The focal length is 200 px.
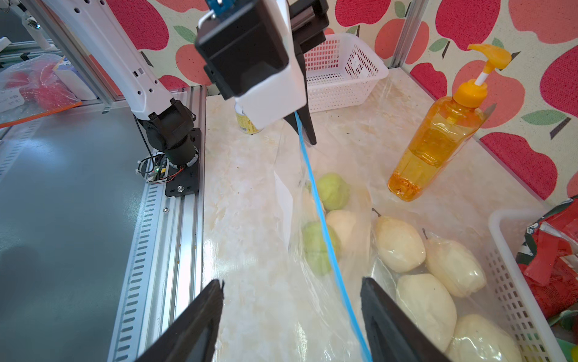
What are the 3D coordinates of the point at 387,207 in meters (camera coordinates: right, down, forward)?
(0.210, 0.052, 0.435)

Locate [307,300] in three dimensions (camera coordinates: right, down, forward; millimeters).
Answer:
(30, 183, 344)

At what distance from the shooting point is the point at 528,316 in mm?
274

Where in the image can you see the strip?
(331,251)

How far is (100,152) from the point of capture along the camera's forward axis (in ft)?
1.736

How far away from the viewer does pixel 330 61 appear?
696 millimetres

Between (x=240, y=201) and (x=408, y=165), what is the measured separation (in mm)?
345

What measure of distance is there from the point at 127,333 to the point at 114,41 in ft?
1.338

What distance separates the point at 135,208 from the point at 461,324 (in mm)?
595

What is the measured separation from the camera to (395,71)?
0.735 metres

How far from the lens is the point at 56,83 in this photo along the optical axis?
23.07 inches

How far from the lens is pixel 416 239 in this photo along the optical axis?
1.074ft

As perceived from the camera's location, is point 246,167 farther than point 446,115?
Yes

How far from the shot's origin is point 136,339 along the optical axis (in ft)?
1.047

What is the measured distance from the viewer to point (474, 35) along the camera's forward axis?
0.528 metres

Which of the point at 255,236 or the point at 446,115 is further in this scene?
the point at 255,236

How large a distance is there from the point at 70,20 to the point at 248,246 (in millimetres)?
391

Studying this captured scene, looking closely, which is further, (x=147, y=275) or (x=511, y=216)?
(x=147, y=275)
